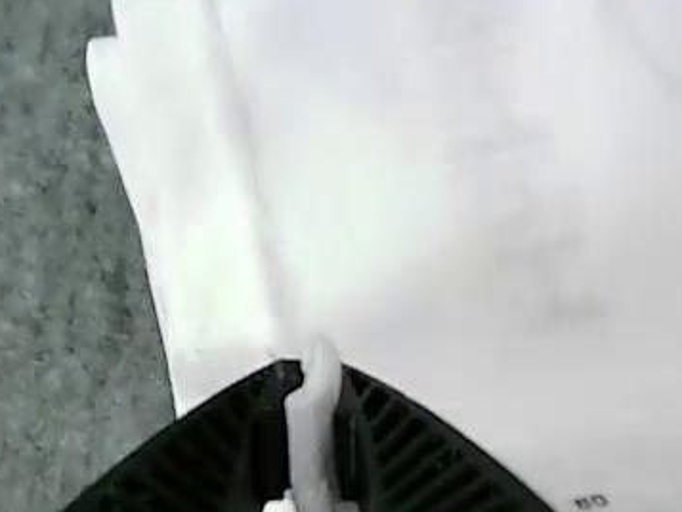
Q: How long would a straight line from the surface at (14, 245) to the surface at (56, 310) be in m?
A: 0.016 meters.
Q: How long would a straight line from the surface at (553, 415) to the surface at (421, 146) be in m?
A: 0.057 meters.
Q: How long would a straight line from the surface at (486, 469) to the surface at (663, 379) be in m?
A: 0.070 meters.
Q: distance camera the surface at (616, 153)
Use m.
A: 0.166 meters.
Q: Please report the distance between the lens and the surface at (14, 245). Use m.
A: 0.178 meters.
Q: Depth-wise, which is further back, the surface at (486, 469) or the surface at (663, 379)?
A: The surface at (663, 379).
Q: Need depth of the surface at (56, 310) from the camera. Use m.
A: 0.177 meters.
